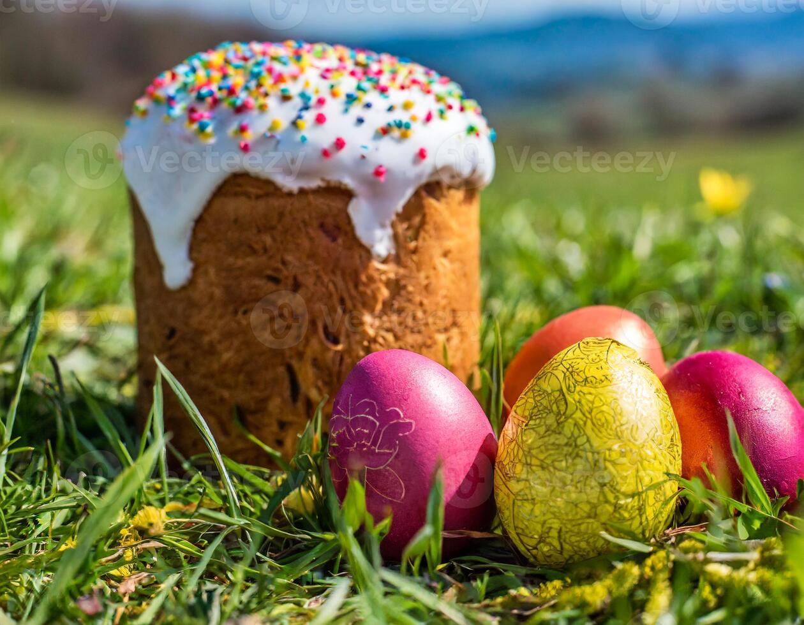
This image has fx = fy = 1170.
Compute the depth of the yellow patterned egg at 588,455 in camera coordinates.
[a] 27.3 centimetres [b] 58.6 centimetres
[a] 27.3 centimetres
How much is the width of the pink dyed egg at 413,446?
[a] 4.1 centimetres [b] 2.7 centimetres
[a] 4.1 centimetres
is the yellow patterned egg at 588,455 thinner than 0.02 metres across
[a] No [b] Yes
[a] No
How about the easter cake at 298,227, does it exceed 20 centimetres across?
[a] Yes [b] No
[b] No
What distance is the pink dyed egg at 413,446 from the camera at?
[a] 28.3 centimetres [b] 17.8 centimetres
[a] 28.3 centimetres
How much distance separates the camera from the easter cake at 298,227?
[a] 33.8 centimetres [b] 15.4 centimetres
[a] 33.8 centimetres
